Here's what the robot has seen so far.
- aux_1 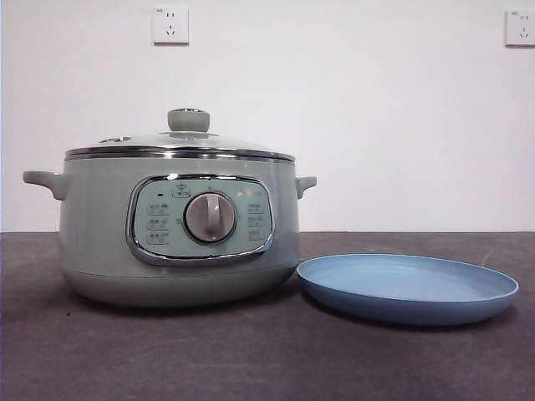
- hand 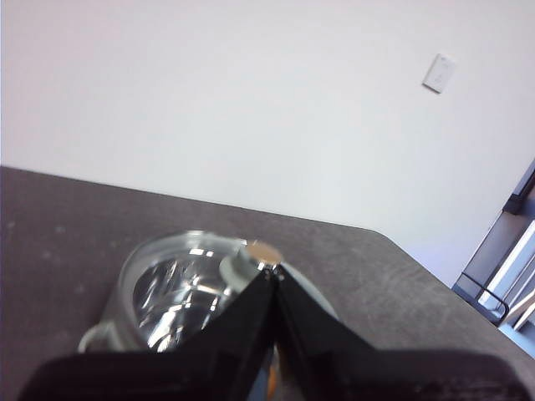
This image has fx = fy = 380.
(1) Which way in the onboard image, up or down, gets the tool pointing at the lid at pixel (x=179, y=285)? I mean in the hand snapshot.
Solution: down
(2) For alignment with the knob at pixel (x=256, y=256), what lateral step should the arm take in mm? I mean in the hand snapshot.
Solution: 17 left
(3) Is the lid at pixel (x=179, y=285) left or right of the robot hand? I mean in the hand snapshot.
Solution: left
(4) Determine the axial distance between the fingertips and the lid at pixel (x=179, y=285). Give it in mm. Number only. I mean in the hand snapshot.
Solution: 253
